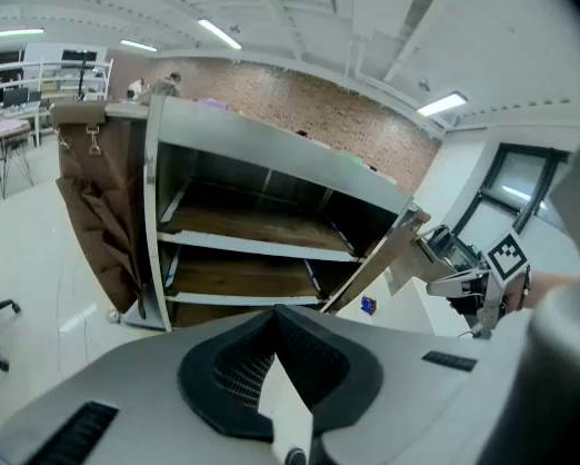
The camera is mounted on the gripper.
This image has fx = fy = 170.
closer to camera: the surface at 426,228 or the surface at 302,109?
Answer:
The surface at 426,228
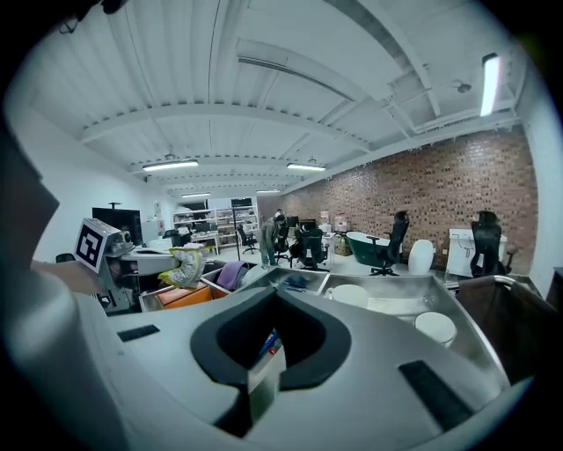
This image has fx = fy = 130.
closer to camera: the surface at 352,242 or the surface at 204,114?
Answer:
The surface at 204,114
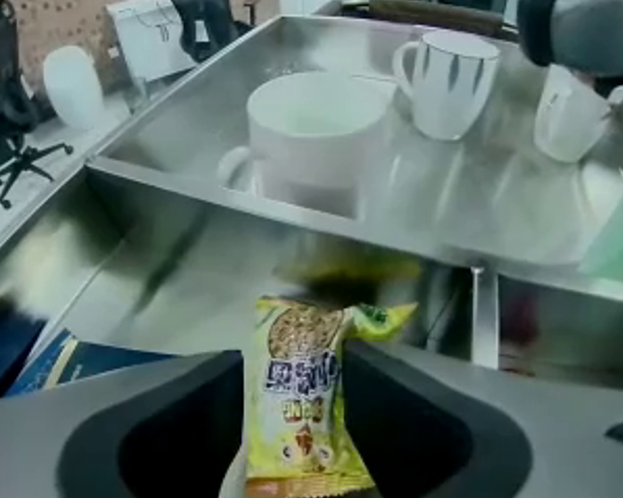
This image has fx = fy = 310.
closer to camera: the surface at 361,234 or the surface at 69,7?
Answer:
The surface at 361,234
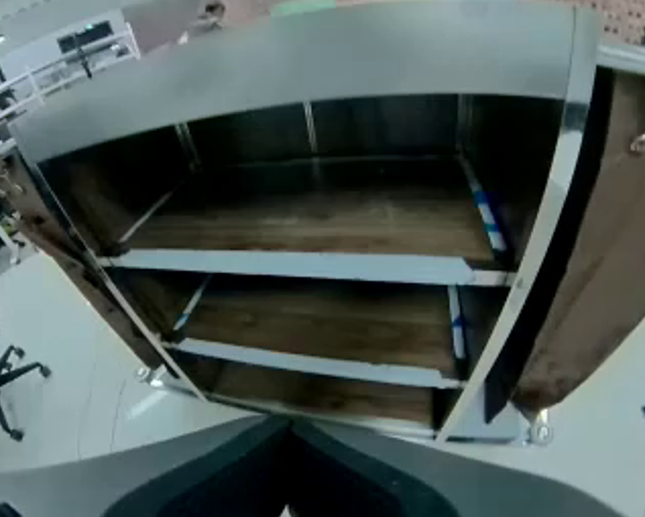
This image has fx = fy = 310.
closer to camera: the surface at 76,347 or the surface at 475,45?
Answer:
The surface at 475,45
